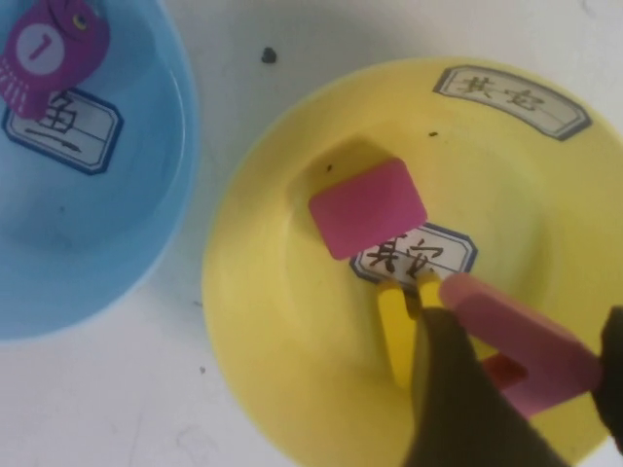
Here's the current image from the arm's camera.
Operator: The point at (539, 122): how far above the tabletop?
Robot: Its height is 1.1 inches.
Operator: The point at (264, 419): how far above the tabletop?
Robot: Its height is 1.8 inches.
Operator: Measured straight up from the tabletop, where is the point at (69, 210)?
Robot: Its height is 0.0 inches.
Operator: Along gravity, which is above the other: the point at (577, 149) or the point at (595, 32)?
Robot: It's the point at (577, 149).
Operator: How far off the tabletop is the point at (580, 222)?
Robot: Its height is 0.7 inches.
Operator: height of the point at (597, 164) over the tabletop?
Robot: It's 1.3 inches up.
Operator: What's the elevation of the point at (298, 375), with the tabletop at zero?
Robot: Its height is 0.7 inches.
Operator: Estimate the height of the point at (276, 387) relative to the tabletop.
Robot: Its height is 1.3 inches.
